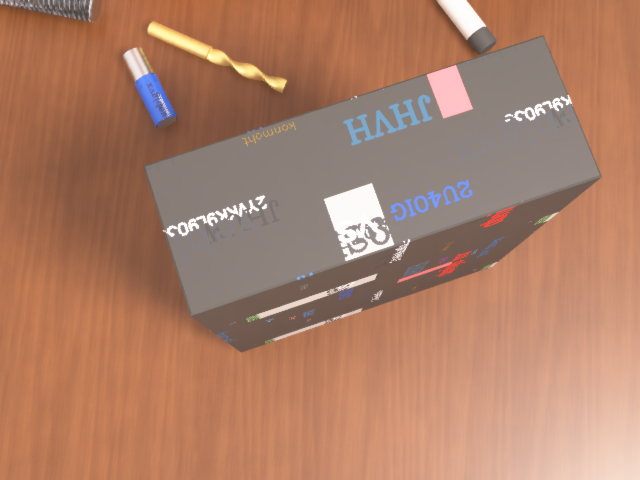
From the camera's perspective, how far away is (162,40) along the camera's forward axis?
1.849 feet

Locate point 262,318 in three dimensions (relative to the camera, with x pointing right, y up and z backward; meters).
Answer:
(-0.026, -0.035, -0.401)

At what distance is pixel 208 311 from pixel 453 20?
314mm

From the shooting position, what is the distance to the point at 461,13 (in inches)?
21.91

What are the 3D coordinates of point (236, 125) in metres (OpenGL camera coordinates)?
(-0.052, 0.071, -0.558)

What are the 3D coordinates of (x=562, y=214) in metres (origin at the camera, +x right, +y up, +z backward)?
(0.148, 0.016, -0.547)

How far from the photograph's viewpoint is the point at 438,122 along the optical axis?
333 millimetres

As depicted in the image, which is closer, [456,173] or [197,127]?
[456,173]

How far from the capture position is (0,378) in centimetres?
52.9

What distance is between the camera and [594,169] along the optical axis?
1.082 feet

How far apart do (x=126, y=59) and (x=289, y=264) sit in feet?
0.919

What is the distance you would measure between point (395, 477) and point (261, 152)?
0.261 meters

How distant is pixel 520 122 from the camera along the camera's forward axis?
1.093 feet

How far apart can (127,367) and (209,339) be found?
5.1 cm

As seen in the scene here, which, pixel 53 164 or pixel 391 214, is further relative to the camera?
pixel 53 164

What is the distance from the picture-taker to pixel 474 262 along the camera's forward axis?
479 millimetres

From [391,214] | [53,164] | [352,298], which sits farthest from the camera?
[53,164]

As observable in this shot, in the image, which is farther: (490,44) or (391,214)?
(490,44)

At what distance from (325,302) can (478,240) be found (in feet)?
0.262

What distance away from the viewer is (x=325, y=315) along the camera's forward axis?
0.485 meters

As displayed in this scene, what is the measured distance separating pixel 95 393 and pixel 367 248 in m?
0.266

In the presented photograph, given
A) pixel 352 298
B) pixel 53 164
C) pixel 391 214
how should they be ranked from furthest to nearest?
pixel 53 164 → pixel 352 298 → pixel 391 214

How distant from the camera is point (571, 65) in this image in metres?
0.565
